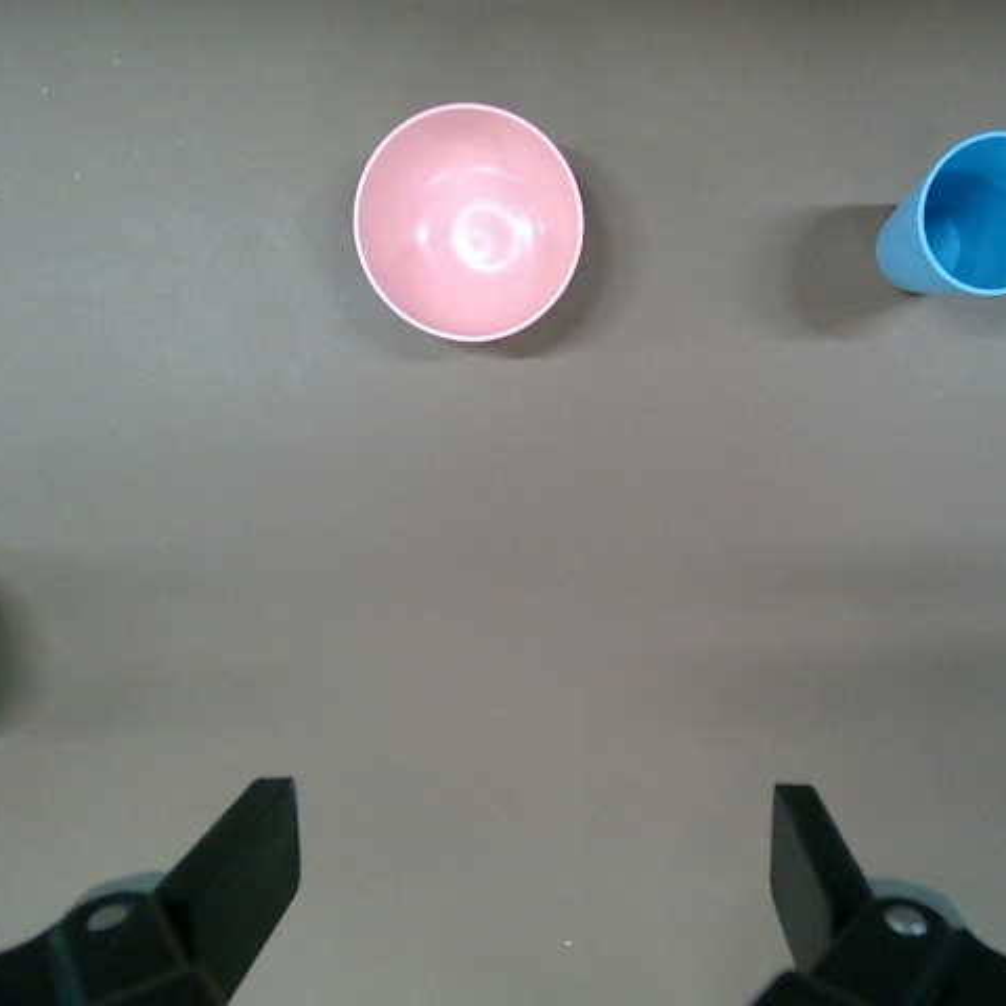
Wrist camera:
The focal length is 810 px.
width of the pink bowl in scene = 5.4 inches
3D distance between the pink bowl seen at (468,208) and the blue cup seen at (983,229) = 12.7 inches
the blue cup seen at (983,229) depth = 19.7 inches
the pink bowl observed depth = 20.2 inches
